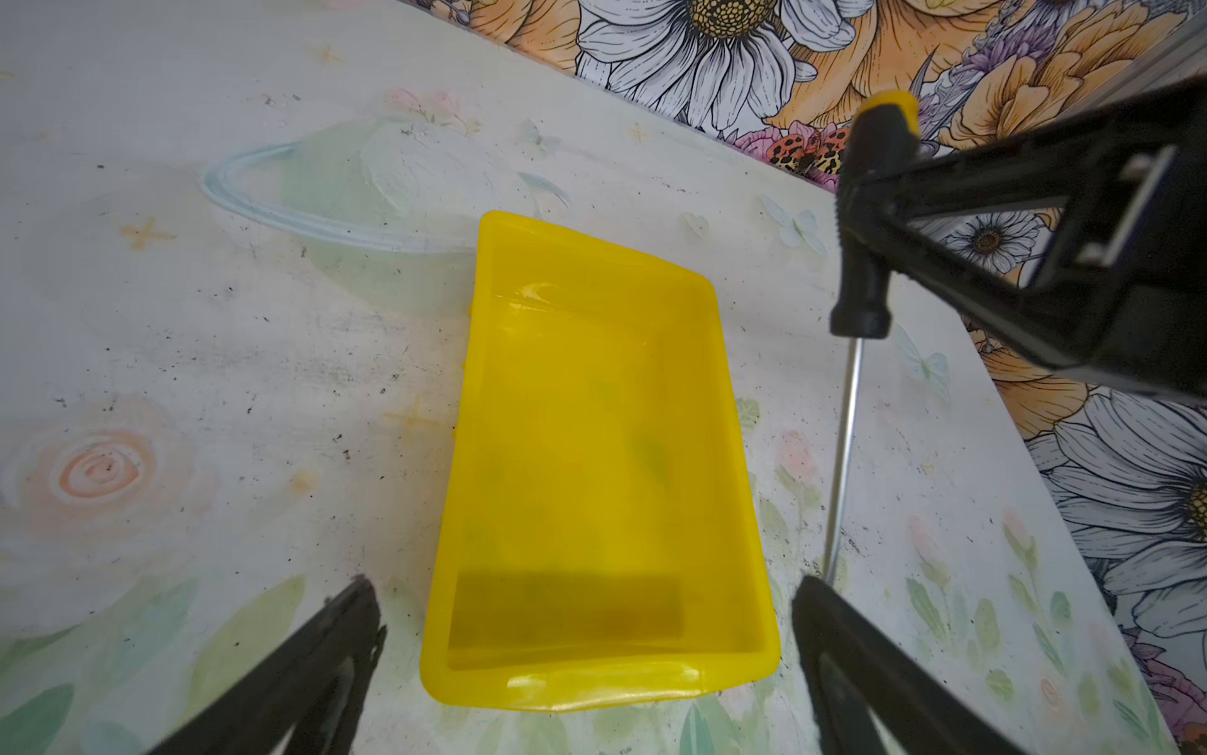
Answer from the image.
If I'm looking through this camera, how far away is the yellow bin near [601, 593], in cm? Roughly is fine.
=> Maybe 27 centimeters.
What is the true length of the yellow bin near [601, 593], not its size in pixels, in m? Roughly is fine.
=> 0.25 meters.
